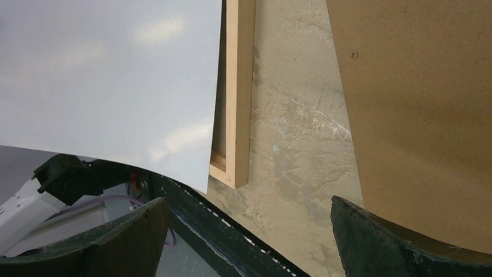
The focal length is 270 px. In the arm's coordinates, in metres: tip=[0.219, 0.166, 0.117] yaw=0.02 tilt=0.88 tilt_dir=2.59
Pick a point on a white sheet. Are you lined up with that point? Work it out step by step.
White sheet: pixel (99, 66)
Spot straight below the gripper: (342, 154)
Error right in the picture ≈ -0.277 m
Error up in the picture ≈ 0.057 m
Picture right, in the arm's axes = (cos(yaw), sin(yaw)) = (cos(0.02), sin(0.02)) = (1.000, 0.020)
Picture up, in the arm's axes = (-sin(yaw), cos(yaw)) = (-0.020, 1.000)
Move = error right * picture right + error up * picture up = -0.277 * (1.000, 0.020) + 0.057 * (-0.020, 1.000) = (-0.278, 0.051) m
Goal = tip + move = (0.219, 0.166) + (-0.278, 0.051) = (-0.059, 0.217) m
Distance to move = sqrt((-0.278)^2 + 0.051^2) = 0.283 m
Lined up (within 0.02 m)? 0.283 >= 0.02, so no
